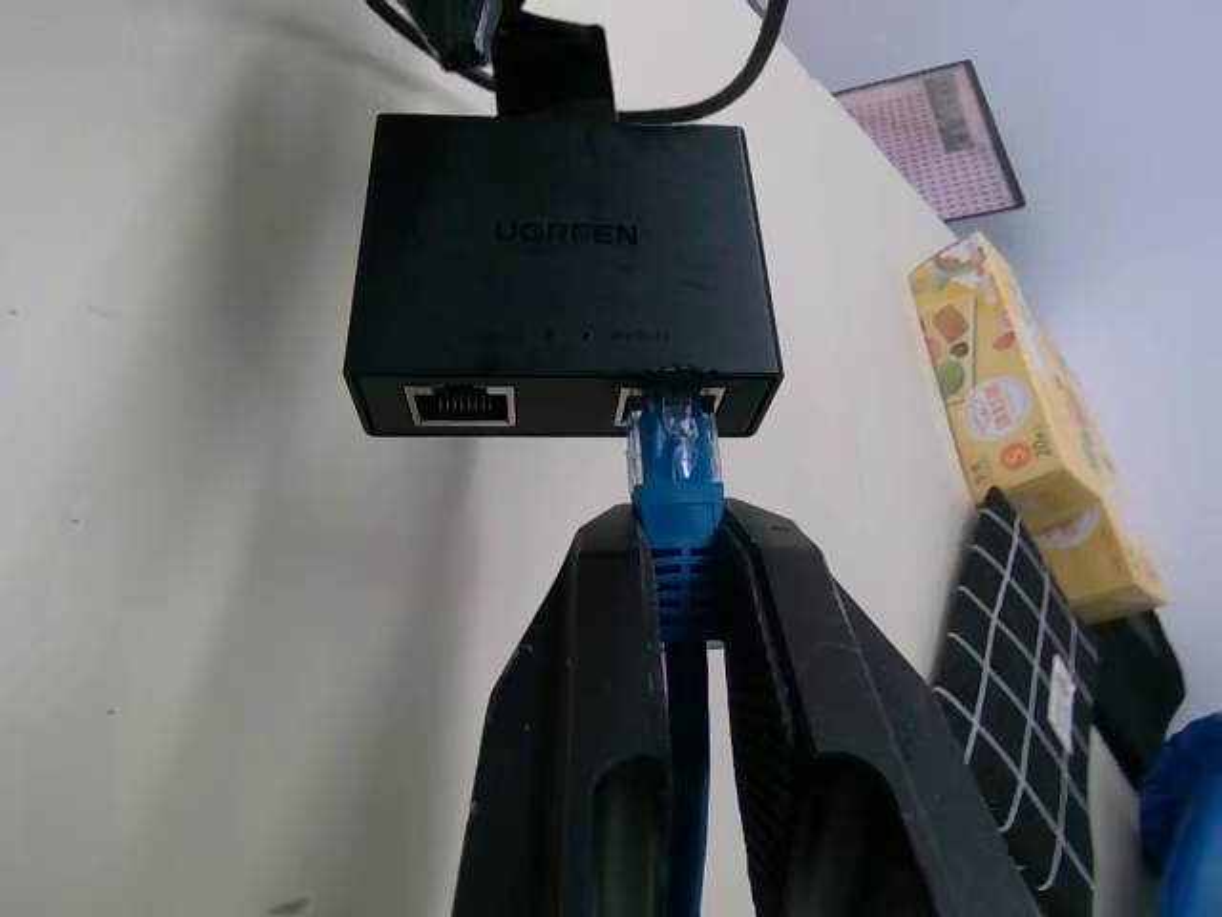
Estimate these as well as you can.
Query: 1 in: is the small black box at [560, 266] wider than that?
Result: Yes.
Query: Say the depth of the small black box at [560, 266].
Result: Approximately 11.1 cm.
